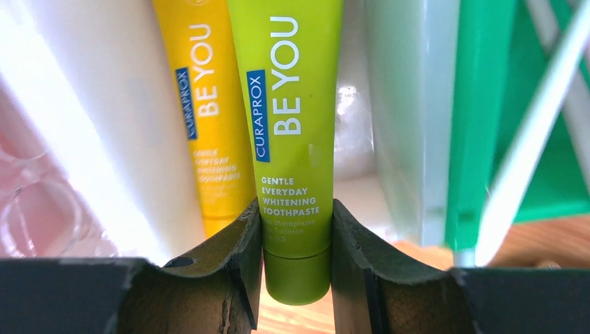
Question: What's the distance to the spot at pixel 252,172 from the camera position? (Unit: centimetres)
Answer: Approx. 15 centimetres

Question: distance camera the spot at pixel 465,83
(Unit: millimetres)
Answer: Approx. 83 millimetres

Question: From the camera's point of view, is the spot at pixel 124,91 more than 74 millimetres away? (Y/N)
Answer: Y

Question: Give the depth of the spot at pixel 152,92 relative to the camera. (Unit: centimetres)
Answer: Approx. 13 centimetres

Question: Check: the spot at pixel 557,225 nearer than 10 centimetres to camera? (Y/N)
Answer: N

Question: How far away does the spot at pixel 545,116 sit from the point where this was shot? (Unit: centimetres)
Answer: Approx. 13 centimetres

